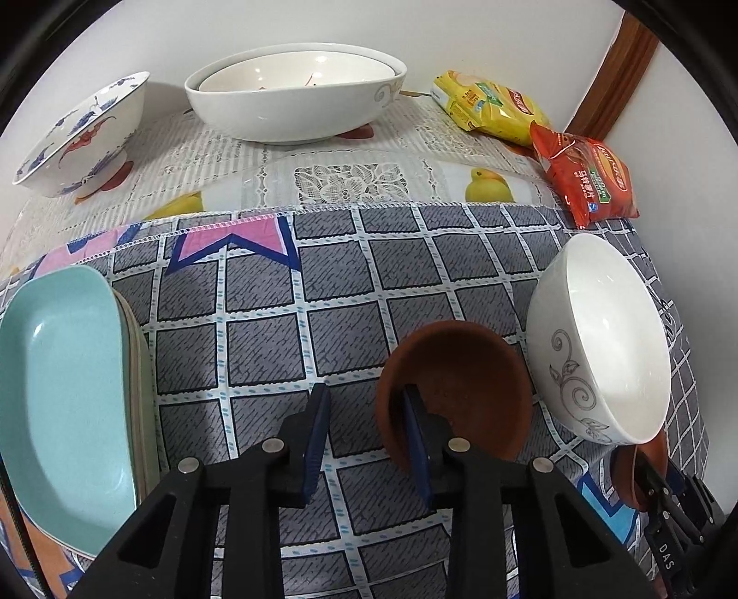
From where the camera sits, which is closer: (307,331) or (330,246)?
(307,331)

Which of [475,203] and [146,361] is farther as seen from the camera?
[475,203]

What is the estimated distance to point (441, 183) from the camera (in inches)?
7.65

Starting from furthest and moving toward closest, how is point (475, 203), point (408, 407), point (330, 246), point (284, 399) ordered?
1. point (475, 203)
2. point (330, 246)
3. point (284, 399)
4. point (408, 407)

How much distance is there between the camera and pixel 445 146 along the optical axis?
9.08 inches

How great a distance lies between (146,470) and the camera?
3.06 inches

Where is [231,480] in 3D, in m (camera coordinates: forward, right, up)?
(0.063, -0.036, -0.044)

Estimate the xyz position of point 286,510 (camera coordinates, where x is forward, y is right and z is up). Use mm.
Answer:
(98, -33, -81)

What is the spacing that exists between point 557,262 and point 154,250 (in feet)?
0.733

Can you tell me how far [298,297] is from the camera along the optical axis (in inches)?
5.63

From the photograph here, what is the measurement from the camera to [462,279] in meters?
0.162

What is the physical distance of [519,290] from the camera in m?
0.167

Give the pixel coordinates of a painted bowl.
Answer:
[78, 133]

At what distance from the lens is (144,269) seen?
13.2 centimetres

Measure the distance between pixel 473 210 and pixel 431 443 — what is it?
173 millimetres

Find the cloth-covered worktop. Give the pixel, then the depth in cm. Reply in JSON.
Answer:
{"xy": [276, 322], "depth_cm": 13.6}

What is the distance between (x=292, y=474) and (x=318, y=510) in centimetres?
4.9

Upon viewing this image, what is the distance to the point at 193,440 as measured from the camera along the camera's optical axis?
10.7 cm

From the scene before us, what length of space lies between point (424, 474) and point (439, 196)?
18.2cm
